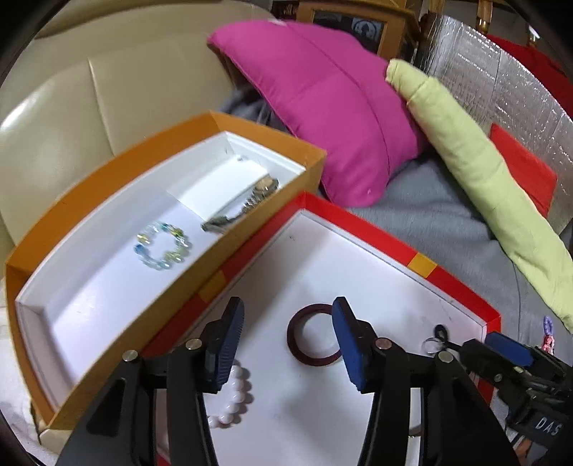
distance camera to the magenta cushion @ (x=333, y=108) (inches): 9.1
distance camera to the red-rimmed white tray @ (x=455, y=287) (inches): 6.6
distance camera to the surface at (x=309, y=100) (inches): 9.1
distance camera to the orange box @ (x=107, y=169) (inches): 7.1
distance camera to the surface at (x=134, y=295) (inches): 6.0
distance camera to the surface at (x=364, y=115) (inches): 9.5
